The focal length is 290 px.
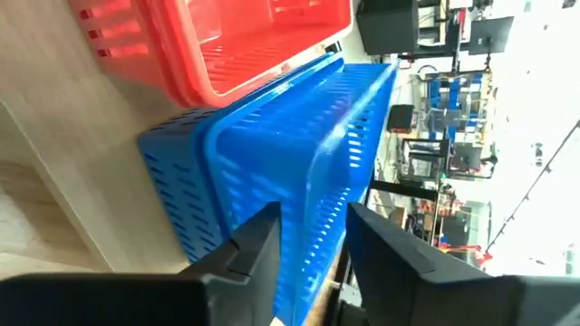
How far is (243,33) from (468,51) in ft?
15.271

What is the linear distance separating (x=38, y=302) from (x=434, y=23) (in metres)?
4.360

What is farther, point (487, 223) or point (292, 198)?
point (487, 223)

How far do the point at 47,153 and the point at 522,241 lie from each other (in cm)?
572.1

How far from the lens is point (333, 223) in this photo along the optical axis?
241 millimetres

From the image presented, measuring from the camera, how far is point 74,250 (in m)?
0.141

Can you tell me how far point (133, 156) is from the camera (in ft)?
0.527

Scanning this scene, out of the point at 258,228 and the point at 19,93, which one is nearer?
the point at 258,228

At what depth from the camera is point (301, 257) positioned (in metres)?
0.120

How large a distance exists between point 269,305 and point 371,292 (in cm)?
2.8

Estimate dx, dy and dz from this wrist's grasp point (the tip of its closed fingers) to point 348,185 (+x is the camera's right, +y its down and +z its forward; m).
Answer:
(0.042, -0.001, 0.162)

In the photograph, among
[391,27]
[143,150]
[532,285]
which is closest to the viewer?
[532,285]

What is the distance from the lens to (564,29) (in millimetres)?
4220

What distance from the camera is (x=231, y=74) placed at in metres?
0.117

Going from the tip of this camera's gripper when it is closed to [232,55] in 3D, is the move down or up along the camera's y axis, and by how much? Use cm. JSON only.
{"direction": "up", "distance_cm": 7.4}

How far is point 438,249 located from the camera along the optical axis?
69 mm

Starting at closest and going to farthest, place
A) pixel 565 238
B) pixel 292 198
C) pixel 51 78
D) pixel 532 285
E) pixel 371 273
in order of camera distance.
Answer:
pixel 532 285, pixel 371 273, pixel 292 198, pixel 51 78, pixel 565 238

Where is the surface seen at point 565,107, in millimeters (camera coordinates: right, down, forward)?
(3991, -851, 4244)

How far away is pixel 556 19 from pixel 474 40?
166.0cm

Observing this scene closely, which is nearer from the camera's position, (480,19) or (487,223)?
(480,19)

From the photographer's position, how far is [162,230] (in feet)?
0.594

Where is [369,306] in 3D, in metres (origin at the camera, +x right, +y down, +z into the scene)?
(0.022, 0.040, 0.083)

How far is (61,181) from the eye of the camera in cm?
13.2

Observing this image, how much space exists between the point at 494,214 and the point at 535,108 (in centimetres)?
174.3

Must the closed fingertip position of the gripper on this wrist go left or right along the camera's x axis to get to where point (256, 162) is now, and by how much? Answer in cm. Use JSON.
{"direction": "left", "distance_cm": 2.3}

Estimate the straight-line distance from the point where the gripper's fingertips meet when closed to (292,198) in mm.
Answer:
13

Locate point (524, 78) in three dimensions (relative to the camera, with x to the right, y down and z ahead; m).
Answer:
(3.597, -1.351, 4.491)
